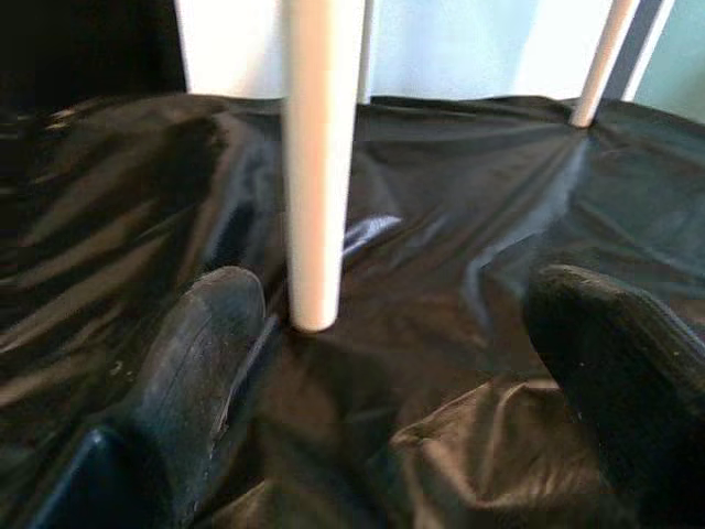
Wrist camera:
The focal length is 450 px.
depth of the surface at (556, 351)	3 inches
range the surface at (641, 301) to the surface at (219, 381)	3 inches
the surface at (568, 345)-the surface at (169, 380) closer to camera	The surface at (169, 380)
